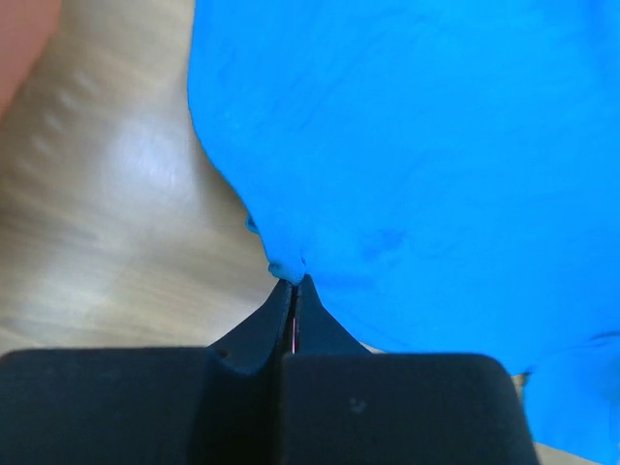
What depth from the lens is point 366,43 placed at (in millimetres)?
329

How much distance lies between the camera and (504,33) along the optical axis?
381 mm

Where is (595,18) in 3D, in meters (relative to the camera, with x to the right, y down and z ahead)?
(0.309, -0.239, 0.411)

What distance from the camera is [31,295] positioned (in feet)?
0.836

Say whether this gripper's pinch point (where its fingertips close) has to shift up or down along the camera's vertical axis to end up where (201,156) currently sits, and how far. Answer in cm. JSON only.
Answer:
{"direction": "up", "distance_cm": 8.0}

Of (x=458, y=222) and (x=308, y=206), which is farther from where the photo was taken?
(x=458, y=222)

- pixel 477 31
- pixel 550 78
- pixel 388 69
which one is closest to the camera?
pixel 388 69

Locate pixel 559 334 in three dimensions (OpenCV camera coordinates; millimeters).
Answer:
(267, 106, 407)

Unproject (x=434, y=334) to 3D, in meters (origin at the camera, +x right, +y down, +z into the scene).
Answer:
(0.114, 0.091, 0.354)

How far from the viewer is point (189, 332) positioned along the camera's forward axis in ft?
0.952

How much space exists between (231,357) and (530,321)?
40.6cm

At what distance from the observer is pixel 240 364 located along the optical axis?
6.8cm

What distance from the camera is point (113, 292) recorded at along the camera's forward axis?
0.892ft

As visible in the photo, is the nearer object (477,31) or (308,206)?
(308,206)

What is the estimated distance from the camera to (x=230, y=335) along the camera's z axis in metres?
0.088

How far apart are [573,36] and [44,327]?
56.6 cm

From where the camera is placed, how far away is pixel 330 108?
0.315 metres

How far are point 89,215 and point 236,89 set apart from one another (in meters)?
0.142

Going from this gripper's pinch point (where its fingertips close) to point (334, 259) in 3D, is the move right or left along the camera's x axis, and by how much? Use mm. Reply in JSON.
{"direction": "right", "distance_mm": 25}

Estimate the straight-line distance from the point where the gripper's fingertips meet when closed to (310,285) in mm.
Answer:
18

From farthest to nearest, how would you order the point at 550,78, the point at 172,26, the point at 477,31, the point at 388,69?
the point at 550,78 > the point at 477,31 > the point at 388,69 > the point at 172,26

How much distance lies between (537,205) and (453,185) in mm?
110

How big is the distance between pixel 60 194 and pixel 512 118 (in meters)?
0.412

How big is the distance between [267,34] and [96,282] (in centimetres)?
22.7

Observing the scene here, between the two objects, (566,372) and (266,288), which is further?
(566,372)

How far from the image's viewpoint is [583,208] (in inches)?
16.52

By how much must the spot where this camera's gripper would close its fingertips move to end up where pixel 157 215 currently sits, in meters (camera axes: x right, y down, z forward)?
(-0.108, -0.035, 0.130)
